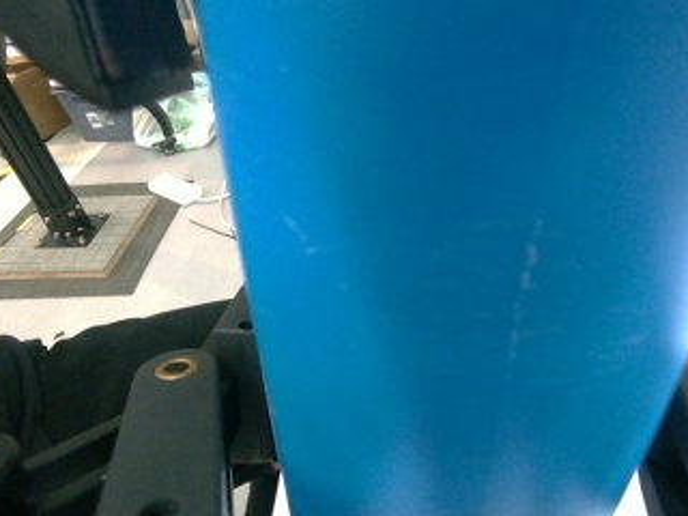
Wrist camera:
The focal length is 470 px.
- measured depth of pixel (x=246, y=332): 3.3 inches
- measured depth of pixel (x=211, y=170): 72.3 inches
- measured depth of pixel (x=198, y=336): 15.7 inches
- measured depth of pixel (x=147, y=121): 77.5 inches
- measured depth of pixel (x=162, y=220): 63.6 inches
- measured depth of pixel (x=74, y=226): 60.4 inches
